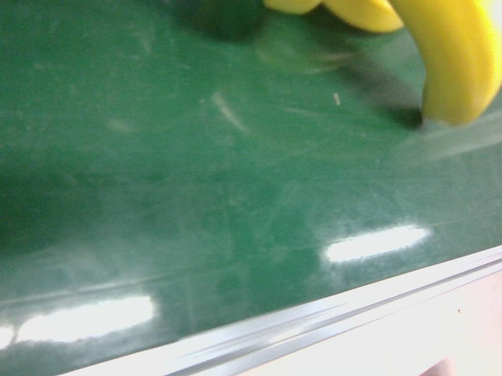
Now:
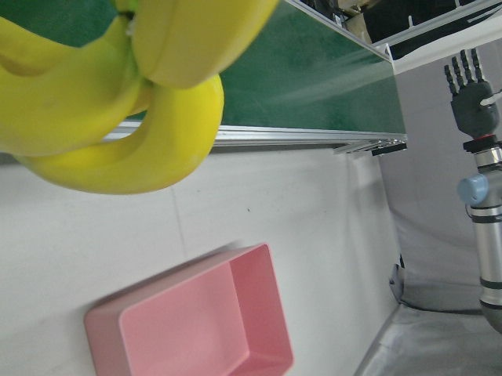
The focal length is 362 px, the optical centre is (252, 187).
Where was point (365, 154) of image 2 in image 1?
out of view
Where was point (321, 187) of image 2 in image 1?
out of view
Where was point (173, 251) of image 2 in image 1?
out of view
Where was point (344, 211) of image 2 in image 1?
out of view
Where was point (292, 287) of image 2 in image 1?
out of view
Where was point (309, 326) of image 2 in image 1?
out of view
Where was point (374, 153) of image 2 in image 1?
out of view
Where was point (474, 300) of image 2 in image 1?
out of view
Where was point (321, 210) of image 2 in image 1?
out of view
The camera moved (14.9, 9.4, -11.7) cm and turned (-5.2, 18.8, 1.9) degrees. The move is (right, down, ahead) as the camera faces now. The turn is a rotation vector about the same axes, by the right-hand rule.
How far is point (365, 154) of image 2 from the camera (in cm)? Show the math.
Match in image 1: out of view, so can't triangulate
Depth: about 149.2 cm
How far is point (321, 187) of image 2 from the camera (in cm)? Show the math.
Match in image 1: out of view, so can't triangulate
Depth: about 113.1 cm
